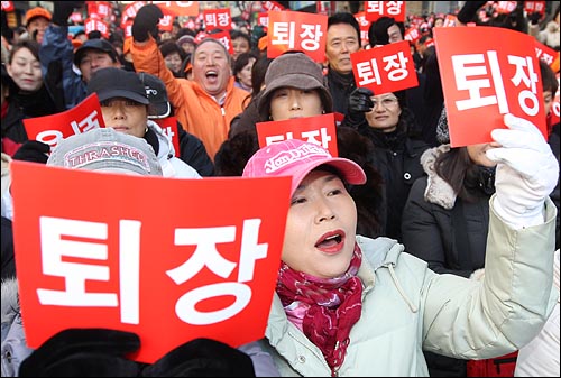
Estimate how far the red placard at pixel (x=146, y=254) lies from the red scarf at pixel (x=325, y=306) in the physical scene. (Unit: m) ~0.44 metres
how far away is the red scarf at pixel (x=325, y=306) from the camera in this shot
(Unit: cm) Looks like 161 centimetres.
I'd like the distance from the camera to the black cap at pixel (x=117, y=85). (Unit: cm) About 260 centimetres.
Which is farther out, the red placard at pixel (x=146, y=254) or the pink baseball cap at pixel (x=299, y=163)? The pink baseball cap, it's more distant.
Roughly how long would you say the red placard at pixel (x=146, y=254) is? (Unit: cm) 43 centimetres or so.
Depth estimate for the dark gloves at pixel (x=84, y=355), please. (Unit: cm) Close to 130 centimetres.
